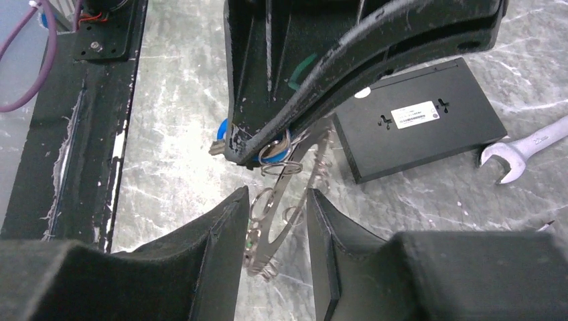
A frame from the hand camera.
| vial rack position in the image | Vial rack not visible. |
